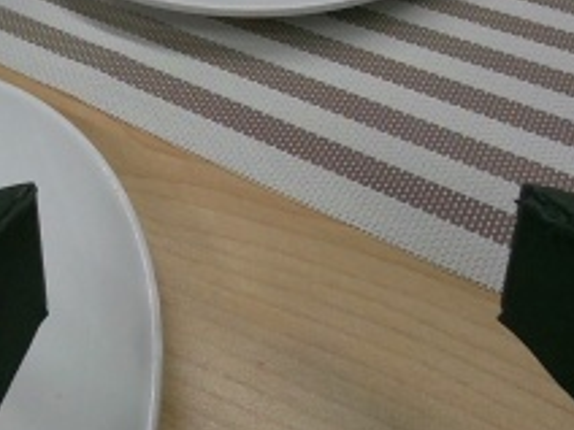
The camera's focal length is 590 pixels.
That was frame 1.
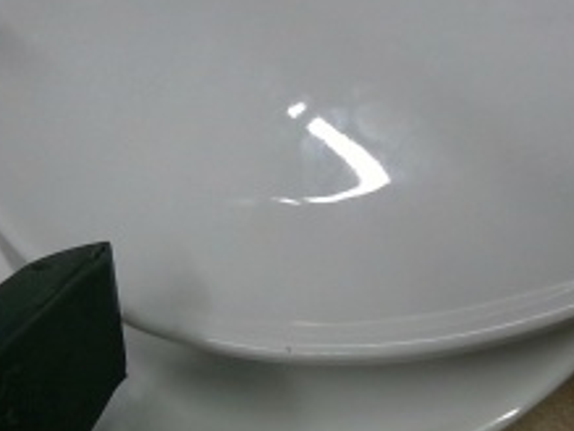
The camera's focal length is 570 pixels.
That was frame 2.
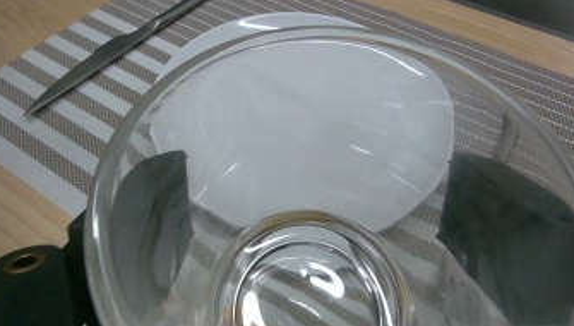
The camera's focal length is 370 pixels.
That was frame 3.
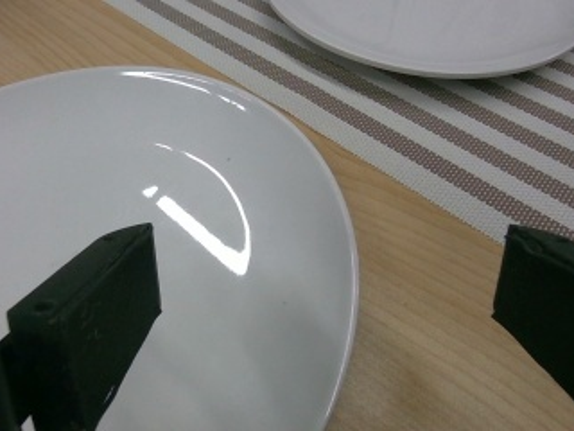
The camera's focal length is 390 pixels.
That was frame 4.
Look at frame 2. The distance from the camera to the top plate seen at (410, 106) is 4.8 inches.
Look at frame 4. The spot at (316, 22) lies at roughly 9.0 inches from the camera.
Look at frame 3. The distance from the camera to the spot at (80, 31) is 12.0 inches.
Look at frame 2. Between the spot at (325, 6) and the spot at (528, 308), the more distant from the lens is the spot at (325, 6).
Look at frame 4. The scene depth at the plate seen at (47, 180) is 6.7 inches.
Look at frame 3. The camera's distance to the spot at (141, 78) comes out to 10.9 inches.
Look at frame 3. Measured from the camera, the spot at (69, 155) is 9.3 inches away.
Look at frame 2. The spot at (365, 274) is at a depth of 3.8 inches.
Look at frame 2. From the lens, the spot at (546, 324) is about 3.1 inches away.
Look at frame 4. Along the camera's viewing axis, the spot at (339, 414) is 4.9 inches out.
